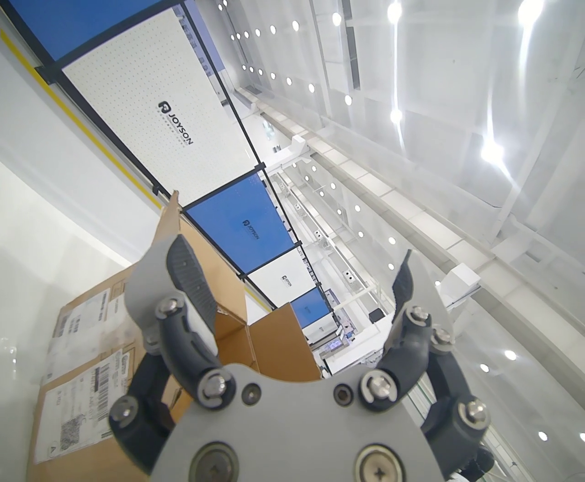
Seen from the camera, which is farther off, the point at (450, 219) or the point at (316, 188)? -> The point at (316, 188).
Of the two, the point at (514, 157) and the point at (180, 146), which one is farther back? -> It would be the point at (514, 157).
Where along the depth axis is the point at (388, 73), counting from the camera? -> I'd say 4.58 m.
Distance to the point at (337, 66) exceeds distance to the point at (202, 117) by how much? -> Looks like 3.41 m.
